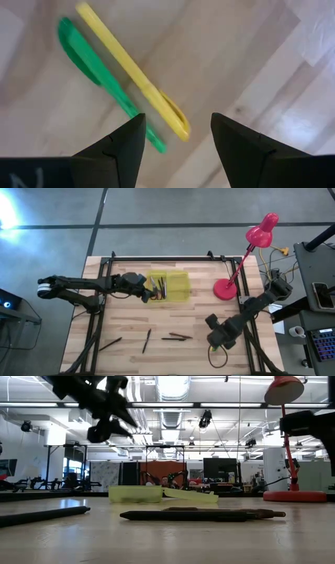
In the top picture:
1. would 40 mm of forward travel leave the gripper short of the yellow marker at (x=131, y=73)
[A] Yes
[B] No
A
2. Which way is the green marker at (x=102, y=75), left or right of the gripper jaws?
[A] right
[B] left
B
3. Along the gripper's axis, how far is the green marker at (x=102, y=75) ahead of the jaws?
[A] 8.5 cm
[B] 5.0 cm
B
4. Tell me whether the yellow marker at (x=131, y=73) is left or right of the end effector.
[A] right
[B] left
B
